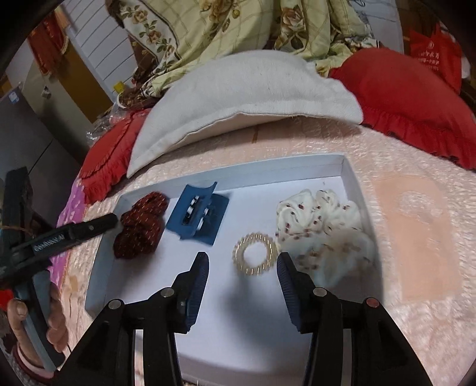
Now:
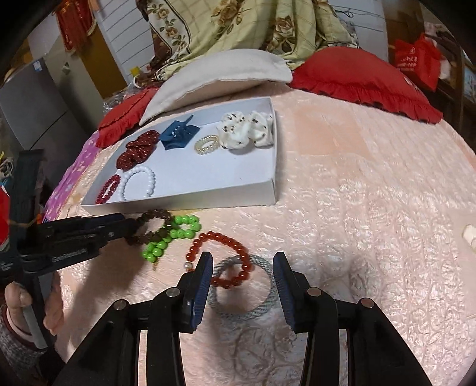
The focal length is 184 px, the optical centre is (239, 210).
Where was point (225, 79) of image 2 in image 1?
[253, 112]
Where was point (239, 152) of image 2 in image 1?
hidden
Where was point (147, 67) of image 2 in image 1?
[131, 80]
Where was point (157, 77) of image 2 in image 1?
[143, 93]
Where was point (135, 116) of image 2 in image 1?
[119, 164]
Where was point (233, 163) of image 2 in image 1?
hidden
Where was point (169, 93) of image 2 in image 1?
[161, 133]
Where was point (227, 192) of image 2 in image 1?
out of view
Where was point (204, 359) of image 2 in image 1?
out of view
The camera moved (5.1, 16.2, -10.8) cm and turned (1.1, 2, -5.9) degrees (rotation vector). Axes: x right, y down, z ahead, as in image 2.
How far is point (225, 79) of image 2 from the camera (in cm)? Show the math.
Same point in image 1: (253, 112)
Lens distortion: too large to triangulate
Estimated depth ≈ 31.2 cm
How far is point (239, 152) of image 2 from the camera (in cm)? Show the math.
Same point in image 1: hidden, so can't triangulate
Estimated depth ≈ 23.6 cm
